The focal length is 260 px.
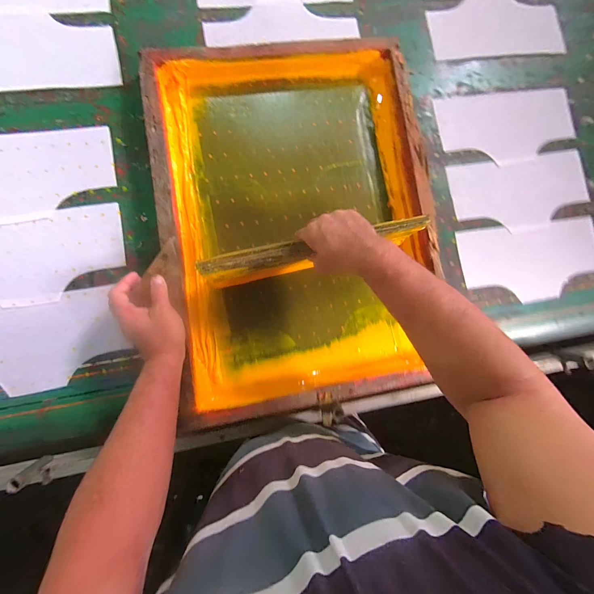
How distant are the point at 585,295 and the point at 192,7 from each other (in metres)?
1.06

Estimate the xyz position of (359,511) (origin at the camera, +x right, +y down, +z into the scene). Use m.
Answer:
(0.054, 0.184, 0.225)

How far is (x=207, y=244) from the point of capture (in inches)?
20.20

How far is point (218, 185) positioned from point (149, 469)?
0.48 m

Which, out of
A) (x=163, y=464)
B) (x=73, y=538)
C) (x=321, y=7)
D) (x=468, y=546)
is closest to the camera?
(x=468, y=546)

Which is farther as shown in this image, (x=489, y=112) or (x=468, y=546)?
(x=489, y=112)

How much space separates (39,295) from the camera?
0.48m

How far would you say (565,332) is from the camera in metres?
0.58

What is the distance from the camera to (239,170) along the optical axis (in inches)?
20.83

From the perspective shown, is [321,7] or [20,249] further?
[321,7]

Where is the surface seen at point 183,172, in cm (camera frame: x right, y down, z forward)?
(-22.4, -24.7, 51.9)

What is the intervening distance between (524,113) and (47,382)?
3.706 ft

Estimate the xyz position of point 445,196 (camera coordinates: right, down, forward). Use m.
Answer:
(0.326, -0.220, 0.576)

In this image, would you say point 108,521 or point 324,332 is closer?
point 108,521

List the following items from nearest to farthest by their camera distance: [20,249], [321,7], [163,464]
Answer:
[163,464]
[20,249]
[321,7]

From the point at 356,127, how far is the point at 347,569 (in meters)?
0.68

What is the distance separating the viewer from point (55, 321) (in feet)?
1.55

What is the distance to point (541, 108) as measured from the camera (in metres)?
0.61

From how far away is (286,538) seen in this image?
0.23 m

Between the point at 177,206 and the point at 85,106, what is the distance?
27.1 centimetres

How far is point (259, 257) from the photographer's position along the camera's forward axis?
406 millimetres

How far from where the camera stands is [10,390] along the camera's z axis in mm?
463

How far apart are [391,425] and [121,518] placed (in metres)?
0.55
